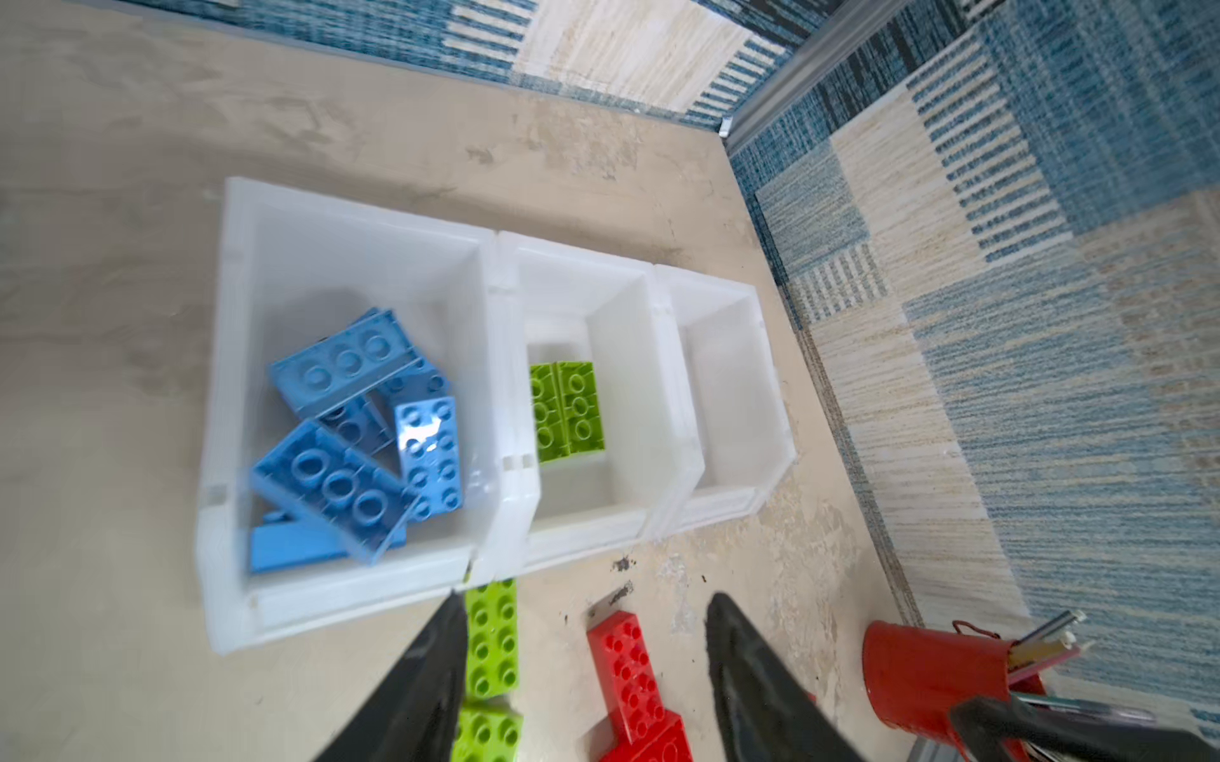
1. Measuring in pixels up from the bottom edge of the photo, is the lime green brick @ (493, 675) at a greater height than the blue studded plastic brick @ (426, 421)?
No.
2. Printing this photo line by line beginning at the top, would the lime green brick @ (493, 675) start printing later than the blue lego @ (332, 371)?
Yes.
